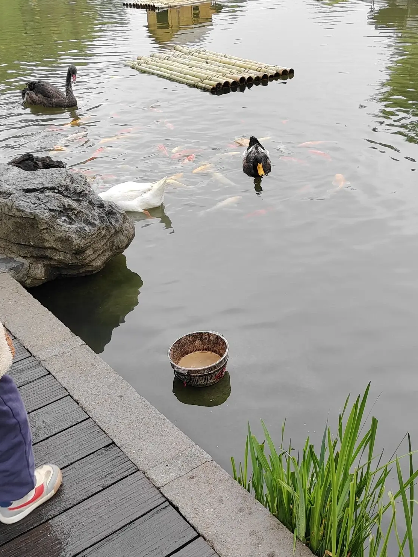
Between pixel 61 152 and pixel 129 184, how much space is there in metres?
2.26

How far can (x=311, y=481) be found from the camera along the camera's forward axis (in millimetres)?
2358

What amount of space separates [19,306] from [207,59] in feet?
33.6

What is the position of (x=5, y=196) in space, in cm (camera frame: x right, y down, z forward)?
(-170, -67, 502)

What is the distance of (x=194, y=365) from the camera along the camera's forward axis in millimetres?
4192

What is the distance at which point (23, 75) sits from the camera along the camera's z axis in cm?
1310

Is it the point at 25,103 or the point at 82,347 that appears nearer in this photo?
the point at 82,347

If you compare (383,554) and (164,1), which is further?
(164,1)

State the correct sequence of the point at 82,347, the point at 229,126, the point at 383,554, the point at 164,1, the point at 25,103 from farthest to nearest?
the point at 164,1
the point at 25,103
the point at 229,126
the point at 82,347
the point at 383,554

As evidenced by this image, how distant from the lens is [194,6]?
2054 centimetres

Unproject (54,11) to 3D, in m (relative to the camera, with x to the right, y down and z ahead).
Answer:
(-5.03, -8.71, 20.19)

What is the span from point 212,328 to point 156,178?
3.52 metres

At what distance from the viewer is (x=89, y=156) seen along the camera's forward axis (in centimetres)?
860

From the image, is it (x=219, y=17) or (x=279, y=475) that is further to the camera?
(x=219, y=17)

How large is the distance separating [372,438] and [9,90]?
11.9 m

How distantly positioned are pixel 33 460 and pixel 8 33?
17.2 m

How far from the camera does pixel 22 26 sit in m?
18.0

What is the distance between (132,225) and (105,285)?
664 millimetres

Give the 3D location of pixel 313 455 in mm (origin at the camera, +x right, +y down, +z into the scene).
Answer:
(420, 714, 2253)

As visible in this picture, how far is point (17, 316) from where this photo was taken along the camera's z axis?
13.5 feet

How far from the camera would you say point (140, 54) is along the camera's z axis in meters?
14.5

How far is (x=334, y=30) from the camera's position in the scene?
601 inches

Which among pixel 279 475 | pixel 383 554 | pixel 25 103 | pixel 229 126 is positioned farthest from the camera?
pixel 25 103
